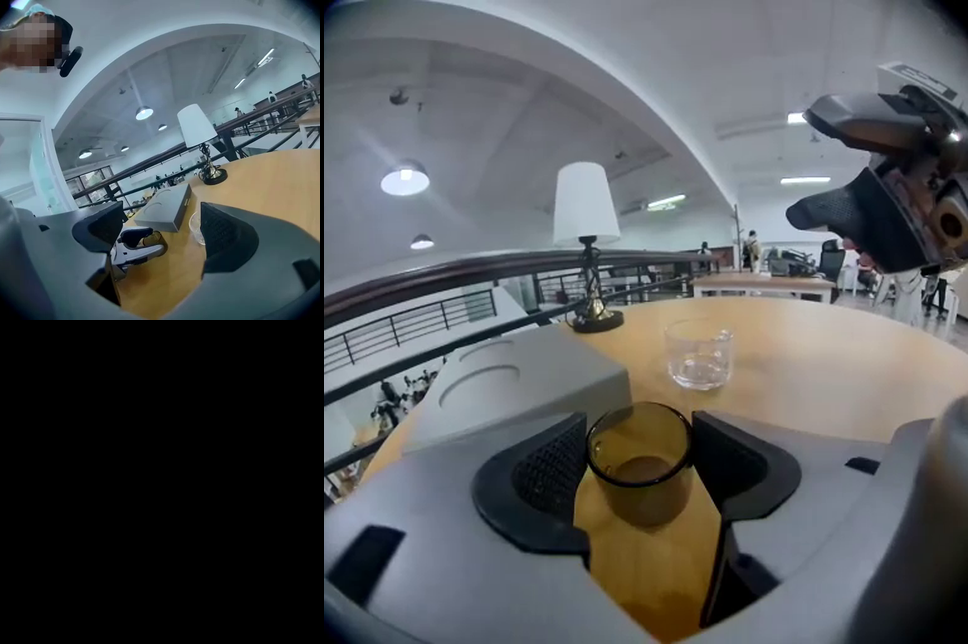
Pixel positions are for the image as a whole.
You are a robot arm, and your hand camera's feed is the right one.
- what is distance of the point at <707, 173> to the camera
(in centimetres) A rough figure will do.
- 216 cm
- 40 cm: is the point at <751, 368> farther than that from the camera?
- no
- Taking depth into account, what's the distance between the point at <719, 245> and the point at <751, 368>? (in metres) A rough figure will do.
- 6.56 m
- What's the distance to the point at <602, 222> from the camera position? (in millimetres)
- 367 mm
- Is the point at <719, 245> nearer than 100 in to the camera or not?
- no
